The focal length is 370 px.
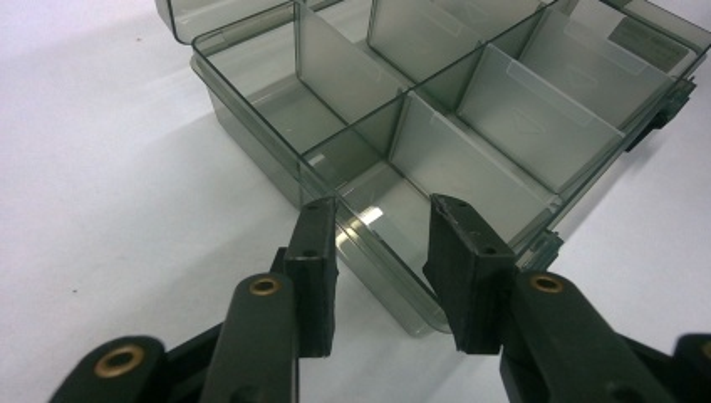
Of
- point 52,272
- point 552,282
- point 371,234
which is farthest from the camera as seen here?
point 52,272

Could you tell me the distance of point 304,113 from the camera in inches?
6.87

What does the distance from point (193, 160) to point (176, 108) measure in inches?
1.27

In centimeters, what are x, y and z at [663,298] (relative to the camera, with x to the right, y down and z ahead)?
(12.5, 3.9, 14.6)

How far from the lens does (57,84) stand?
0.551ft

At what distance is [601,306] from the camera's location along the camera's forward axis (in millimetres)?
142

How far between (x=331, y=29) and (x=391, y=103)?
4.3cm

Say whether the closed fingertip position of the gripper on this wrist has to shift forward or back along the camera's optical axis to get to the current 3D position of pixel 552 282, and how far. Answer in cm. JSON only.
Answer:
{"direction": "back", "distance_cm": 4.9}

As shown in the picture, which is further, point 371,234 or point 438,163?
point 438,163

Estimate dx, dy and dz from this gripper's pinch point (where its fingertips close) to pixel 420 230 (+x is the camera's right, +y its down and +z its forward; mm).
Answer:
(17, 4, 36)

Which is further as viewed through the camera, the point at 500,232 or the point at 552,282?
the point at 500,232

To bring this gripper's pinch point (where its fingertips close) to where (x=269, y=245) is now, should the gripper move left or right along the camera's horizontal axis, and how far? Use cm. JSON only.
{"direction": "left", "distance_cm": 4.3}

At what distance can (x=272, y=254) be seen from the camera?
0.452 feet

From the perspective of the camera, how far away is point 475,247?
0.072 meters

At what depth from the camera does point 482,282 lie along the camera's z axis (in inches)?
2.78

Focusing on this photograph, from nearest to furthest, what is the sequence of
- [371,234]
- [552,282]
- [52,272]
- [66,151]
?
[552,282] → [371,234] → [52,272] → [66,151]

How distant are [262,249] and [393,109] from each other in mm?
71

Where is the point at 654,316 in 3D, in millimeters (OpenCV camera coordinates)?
(118, 45, 142)

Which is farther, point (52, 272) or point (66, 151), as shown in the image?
point (66, 151)

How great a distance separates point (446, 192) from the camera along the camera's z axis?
14.5cm

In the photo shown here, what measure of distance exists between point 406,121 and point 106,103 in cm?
13.7

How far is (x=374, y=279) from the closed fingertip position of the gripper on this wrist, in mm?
23

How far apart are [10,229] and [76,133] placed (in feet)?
0.153

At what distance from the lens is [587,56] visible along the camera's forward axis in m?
0.168

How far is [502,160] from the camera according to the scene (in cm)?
17.4

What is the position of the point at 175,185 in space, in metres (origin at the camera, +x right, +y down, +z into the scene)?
(-0.074, -0.007, 0.148)

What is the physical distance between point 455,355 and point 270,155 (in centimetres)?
9.6
